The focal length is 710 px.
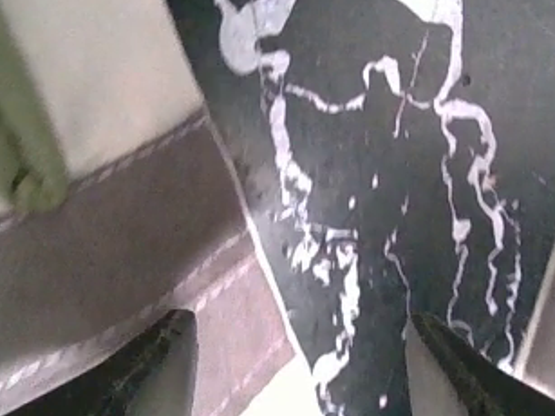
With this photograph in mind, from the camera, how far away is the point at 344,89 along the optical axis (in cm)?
16.9

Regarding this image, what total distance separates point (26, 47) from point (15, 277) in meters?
0.05

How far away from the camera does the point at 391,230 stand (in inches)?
7.65

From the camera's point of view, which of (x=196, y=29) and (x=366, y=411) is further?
(x=366, y=411)

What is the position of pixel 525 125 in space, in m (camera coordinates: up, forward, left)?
(0.024, 0.204, -0.072)

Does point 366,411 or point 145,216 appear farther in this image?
point 366,411

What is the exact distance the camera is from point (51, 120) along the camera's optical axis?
139 mm

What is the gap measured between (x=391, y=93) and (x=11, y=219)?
9.3 centimetres

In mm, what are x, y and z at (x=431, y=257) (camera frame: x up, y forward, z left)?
(-15, 207, -45)

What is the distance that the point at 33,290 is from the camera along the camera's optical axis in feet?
0.49

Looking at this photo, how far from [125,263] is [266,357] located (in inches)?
2.03

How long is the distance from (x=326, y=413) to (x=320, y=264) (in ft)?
0.17

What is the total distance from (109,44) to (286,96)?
0.04m

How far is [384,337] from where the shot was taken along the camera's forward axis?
21.0 cm

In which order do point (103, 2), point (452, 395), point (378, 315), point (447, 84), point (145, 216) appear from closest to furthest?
point (452, 395), point (103, 2), point (145, 216), point (447, 84), point (378, 315)

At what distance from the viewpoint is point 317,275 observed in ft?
0.62

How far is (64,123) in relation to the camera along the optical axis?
0.461 ft

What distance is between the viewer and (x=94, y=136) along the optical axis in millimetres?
145

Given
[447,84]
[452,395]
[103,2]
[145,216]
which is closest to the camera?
[452,395]

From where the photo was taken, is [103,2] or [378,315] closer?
[103,2]

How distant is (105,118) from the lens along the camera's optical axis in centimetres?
14.4

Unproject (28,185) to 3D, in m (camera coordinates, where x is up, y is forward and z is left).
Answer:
(0.004, 0.142, 0.049)

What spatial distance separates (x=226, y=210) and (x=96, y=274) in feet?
0.11
